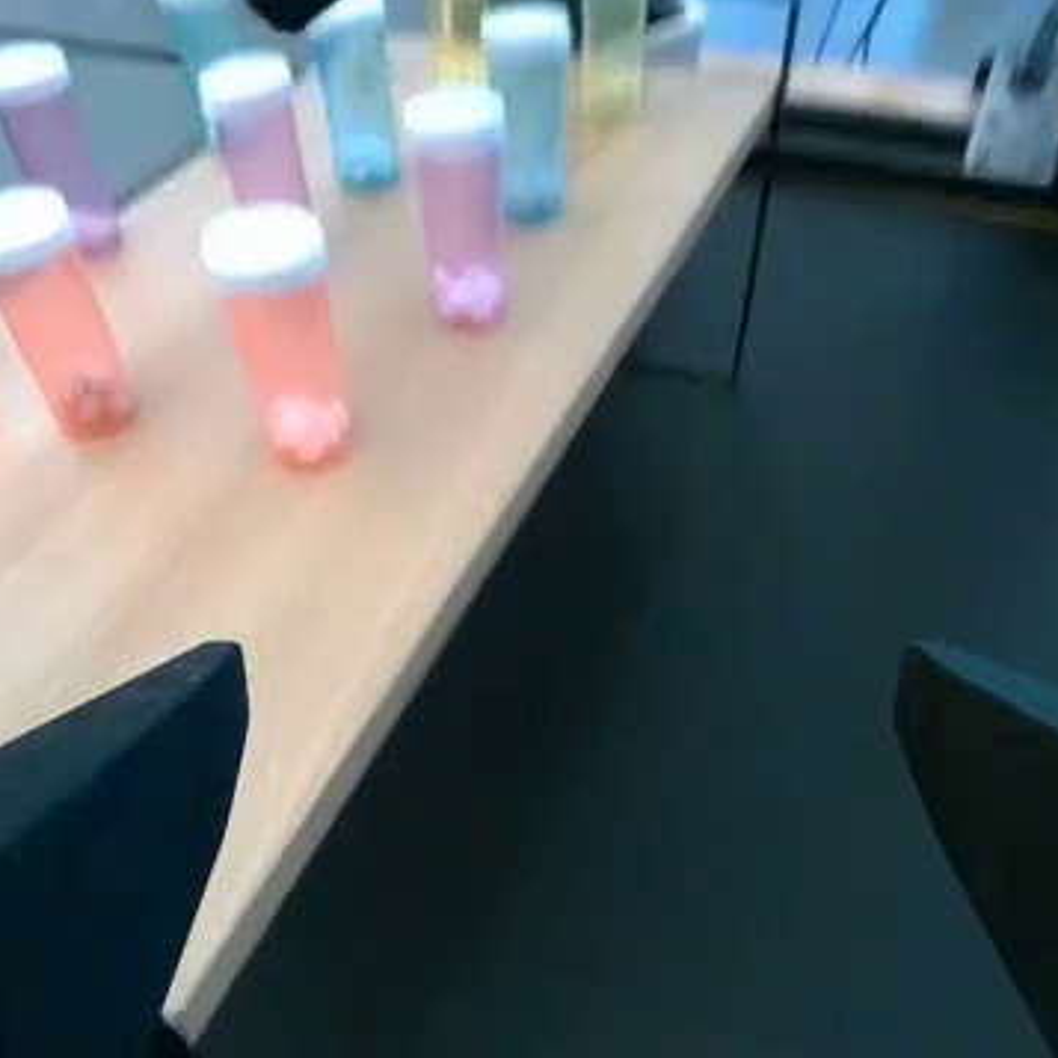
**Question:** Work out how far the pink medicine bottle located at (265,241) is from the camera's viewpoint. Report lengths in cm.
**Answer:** ~21.1cm

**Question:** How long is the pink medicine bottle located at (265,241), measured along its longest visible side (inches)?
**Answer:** ~2.5in

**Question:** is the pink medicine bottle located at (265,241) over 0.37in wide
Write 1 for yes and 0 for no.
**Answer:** 1

